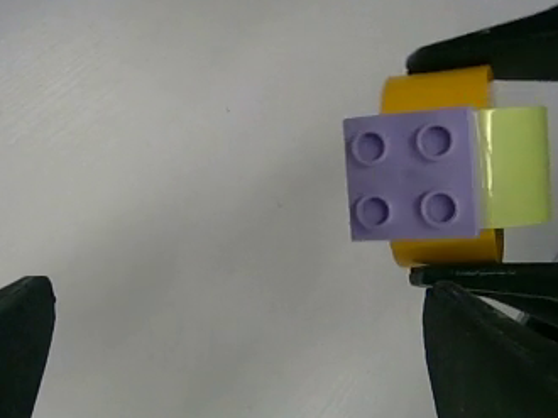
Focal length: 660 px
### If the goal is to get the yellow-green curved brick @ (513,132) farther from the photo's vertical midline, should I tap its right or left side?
left

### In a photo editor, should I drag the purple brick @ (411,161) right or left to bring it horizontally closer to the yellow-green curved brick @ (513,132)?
right

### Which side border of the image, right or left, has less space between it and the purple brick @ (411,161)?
right

